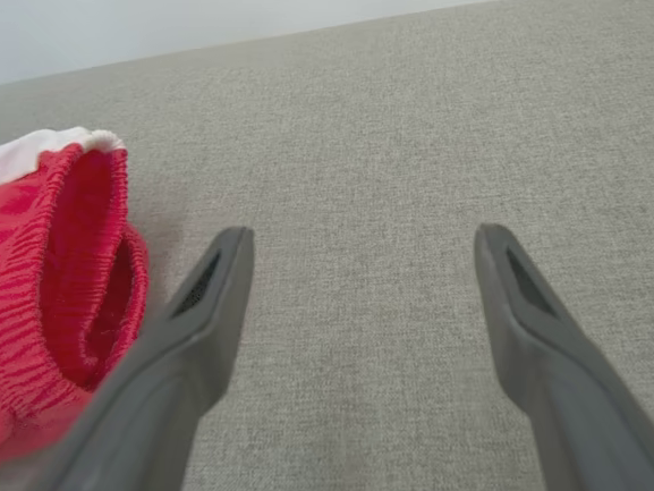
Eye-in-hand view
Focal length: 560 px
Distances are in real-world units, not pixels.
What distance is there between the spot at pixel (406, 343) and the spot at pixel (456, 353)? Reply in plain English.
It's about 1.7 cm.
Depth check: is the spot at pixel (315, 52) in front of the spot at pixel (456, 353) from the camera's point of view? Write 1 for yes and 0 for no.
0
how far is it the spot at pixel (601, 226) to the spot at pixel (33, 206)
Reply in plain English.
Close to 20.1 cm.
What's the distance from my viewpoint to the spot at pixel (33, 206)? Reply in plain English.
Estimated at 19.3 cm.
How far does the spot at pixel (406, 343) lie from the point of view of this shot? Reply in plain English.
The spot at pixel (406, 343) sits about 18.8 cm away.
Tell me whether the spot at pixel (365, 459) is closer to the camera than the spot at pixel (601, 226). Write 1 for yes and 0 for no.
1
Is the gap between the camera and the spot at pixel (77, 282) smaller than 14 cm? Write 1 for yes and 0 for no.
0
